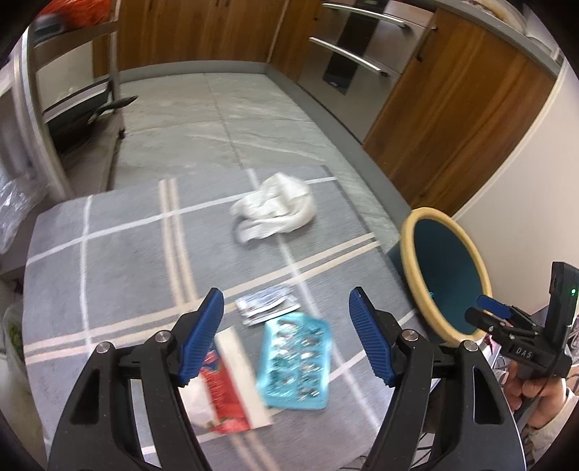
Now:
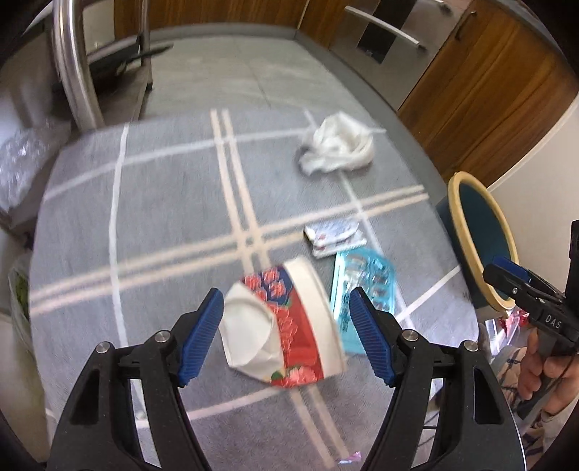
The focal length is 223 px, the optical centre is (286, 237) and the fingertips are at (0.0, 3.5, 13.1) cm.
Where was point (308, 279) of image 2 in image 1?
[235, 349]
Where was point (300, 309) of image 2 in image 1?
[227, 375]
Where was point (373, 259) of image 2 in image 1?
[305, 323]
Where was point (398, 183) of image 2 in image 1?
[342, 236]
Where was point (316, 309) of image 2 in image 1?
[242, 375]
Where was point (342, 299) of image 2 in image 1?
[269, 363]
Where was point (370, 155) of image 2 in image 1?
[308, 215]
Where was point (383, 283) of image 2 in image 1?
[315, 345]
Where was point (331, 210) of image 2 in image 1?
[265, 278]
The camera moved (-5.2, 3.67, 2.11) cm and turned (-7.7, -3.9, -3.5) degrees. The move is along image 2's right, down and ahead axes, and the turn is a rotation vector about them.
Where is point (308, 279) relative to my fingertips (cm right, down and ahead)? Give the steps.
In image 1: (235, 349)
Lens distortion: too large to triangulate
Depth: about 15.6 cm
Right of the camera = (x - centre x) * depth / focal length = (308 - 286) * 15.6 / 223 = 1.5 cm
Down from the camera = (y - centre y) * depth / focal length = (279 - 237) * 15.6 / 223 = 2.9 cm
Offset = (right, down, depth) - fingertips = (1.5, 2.9, 15.6) - (0.0, 3.5, 13.1) = (1.5, -0.6, 2.5) cm
Between the fingers? no
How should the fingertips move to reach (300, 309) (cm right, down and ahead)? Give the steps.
In image 1: (227, 375)
Lens distortion: too large to triangulate
Depth: about 14.5 cm
Right of the camera: about 0.9 cm
Down from the camera: about 4.9 cm
Offset = (right, down, depth) - fingertips = (0.9, 4.9, 14.5) - (0.0, 3.5, 13.1) = (0.9, 1.4, 1.4) cm
Between the fingers? maybe
